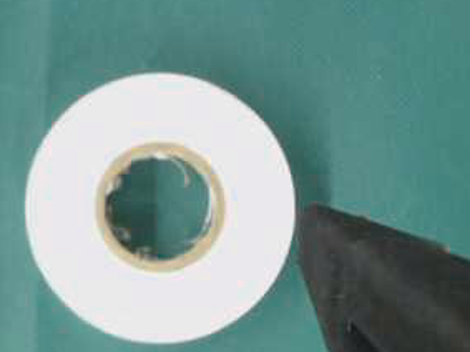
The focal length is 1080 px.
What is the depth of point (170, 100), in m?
0.301
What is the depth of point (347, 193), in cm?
31.7
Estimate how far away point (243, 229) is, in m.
0.300
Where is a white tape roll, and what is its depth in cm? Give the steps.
Pixel: (143, 299)
Endpoints: (100, 88), (220, 328)
Size in the image = sqrt((220 - 100)^2 + (328 - 88)^2) = 268 px
Real size: about 7.5 cm
Depth = focal length * real size / size in the image = 1080 * 7.5 / 268 = 30.2 cm
